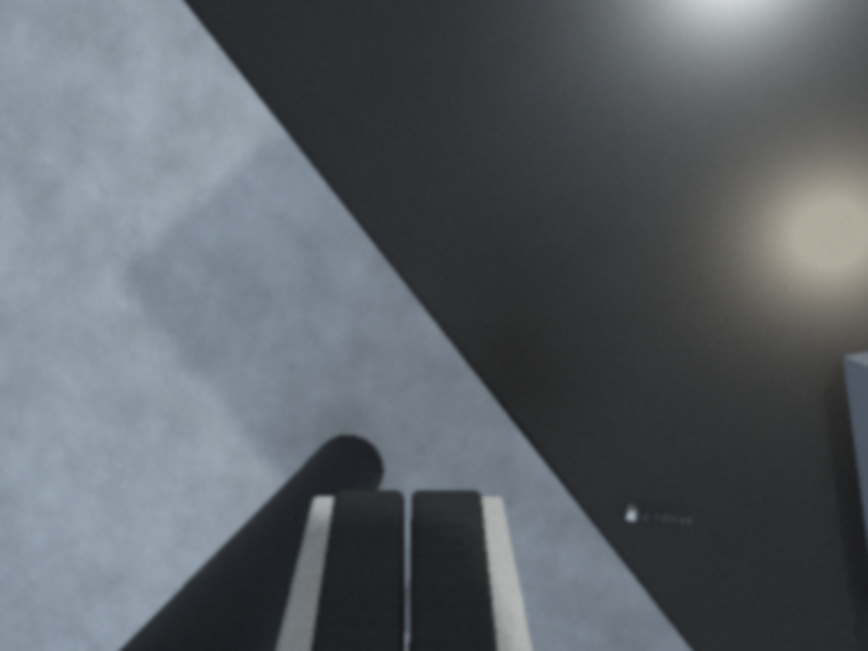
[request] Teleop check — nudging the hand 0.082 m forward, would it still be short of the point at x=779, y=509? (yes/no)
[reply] Yes
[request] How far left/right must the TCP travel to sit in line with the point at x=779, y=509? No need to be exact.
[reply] Right 11 cm
